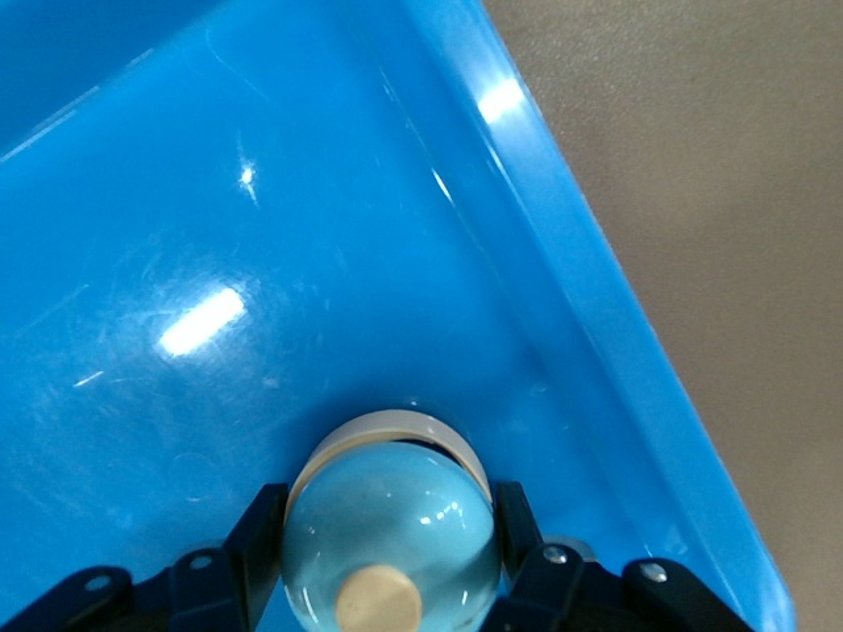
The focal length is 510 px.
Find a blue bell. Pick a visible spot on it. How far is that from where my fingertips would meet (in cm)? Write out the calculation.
Where the fingertips would meet: at (391, 503), depth ≈ 16.4 cm
Blue bell: at (393, 514), depth ≈ 11.7 cm
Ahead = object depth − fingertip depth = 11.7 − 16.4 = -4.7 cm
Right of the fingertips ≈ 0.4 cm
Down from the fingertips ≈ -1.5 cm
Total distance = √(ahead² + right² + down²) = √((-4.7)² + 0.4² + (-1.5)²) = 4.9 cm
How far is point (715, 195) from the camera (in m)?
0.144
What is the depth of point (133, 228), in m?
0.145
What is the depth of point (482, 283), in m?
0.147
